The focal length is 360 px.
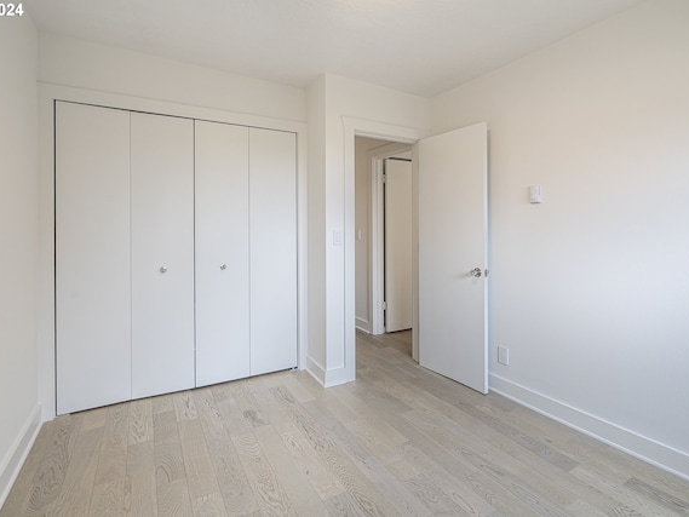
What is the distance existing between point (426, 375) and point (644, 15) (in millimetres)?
2677

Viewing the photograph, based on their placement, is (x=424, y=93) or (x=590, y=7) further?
(x=424, y=93)

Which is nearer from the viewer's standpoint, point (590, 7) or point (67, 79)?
point (590, 7)

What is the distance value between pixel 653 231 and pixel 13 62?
132 inches

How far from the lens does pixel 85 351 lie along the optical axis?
2.40m

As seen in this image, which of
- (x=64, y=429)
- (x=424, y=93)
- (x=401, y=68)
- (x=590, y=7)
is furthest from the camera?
(x=424, y=93)

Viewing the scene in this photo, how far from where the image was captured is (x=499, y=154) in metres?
2.61

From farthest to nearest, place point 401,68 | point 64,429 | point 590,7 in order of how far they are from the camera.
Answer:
point 401,68
point 64,429
point 590,7

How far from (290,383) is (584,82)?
112 inches

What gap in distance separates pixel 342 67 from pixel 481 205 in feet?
4.70

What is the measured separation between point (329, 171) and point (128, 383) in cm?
206

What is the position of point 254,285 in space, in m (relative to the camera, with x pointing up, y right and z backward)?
(-0.21, -0.71, -2.93)

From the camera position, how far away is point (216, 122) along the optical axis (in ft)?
8.98

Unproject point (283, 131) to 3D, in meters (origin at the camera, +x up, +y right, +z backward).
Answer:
(1.04, -0.49, -2.99)

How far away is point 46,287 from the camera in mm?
2273

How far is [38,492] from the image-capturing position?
169cm

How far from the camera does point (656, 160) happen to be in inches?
70.6

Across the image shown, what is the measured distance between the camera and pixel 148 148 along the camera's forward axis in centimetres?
252

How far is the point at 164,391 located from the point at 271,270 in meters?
1.16

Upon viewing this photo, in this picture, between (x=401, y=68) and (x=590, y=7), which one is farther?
(x=401, y=68)

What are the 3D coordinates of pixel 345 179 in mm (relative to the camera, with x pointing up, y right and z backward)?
(615, 12, -2837)

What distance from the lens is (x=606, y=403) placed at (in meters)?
2.03

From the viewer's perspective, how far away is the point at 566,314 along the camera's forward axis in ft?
7.33
